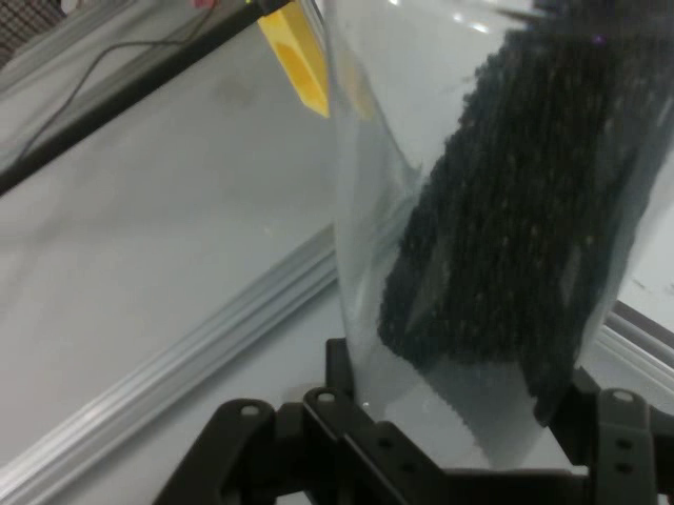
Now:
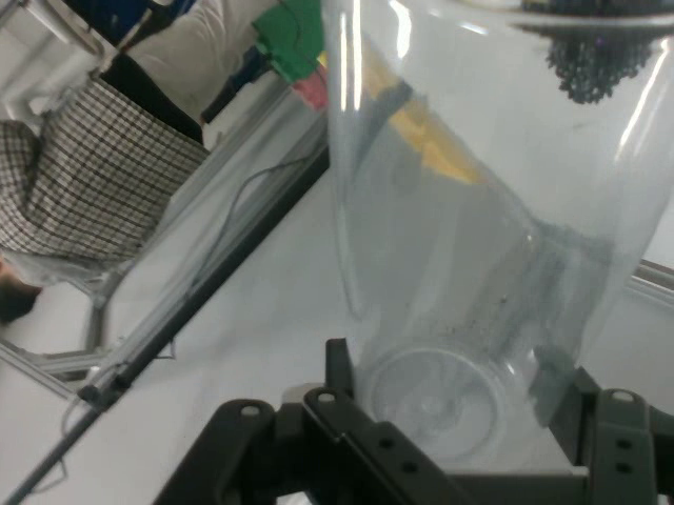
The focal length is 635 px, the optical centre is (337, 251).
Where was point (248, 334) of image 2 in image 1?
[76, 224]
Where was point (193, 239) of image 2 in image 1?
[30, 113]
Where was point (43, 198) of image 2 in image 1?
out of view
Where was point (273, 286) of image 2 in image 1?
[114, 181]
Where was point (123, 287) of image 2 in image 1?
out of view
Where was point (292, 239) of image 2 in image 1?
[145, 137]
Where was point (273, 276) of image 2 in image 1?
[116, 170]
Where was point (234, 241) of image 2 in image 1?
[86, 110]
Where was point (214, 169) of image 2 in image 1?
[69, 43]
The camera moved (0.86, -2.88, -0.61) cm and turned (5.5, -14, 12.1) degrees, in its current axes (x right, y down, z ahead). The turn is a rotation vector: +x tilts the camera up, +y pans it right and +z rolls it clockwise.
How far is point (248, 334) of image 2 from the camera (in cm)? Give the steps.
Same point in image 1: (76, 224)
Lens distortion: small
Without the rotation = (76, 224) rotated by (-5.5, 14, -12.1) degrees = (249, 321)
Disparity in y = 321 - 334 = -13 px
Pixels from centre = 321 - 251 = 70 px
Depth = (focal length × move down - pixels from centre × move ahead) / disparity = (635 × (-2.88) - 70 × (-0.61)) / (-13) = (-1828.8 - (-42.7)) / (-13) = -1786.1 / (-13) = 137.4 cm
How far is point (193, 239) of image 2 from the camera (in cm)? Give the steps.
Same point in image 1: (30, 113)
Lens distortion: small
Without the rotation = (30, 113) rotated by (-5.5, 14, -12.1) degrees = (192, 230)
Disparity in y = 230 - 239 = -9 px, too small to triangulate
Depth ≈ 204.7 cm
